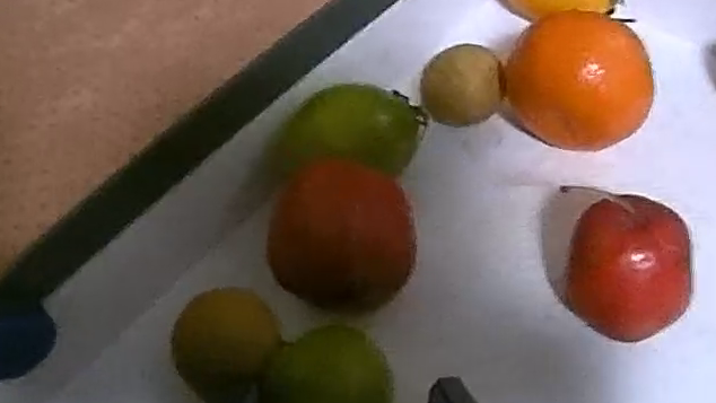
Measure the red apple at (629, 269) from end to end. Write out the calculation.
Actual span ≈ 3.2 cm
Endpoints: (620, 341), (640, 196)
Span in pixels = √((640 - 620)² + (341 - 196)²) = 146 px
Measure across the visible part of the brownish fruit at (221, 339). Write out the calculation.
Actual span ≈ 2.4 cm
Endpoints: (171, 359), (276, 318)
Span in pixels = √((276 - 171)² + (359 - 318)²) = 113 px
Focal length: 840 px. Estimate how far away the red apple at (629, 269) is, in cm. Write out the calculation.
Depth = focal length · actual span / span in pixels = 840 · 3.2 / 146 = 18.4 cm
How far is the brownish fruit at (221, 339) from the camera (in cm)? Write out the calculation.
Depth = focal length · actual span / span in pixels = 840 · 2.4 / 113 = 17.8 cm
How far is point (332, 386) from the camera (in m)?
0.146
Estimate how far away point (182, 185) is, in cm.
19.7
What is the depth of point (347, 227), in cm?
17.9
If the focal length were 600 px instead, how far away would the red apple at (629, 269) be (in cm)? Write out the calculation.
Depth = focal length · actual span / span in pixels = 600 · 3.2 / 146 = 13.2 cm
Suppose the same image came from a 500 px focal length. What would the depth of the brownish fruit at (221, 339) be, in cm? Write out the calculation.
Depth = focal length · actual span / span in pixels = 500 · 2.4 / 113 = 10.6 cm
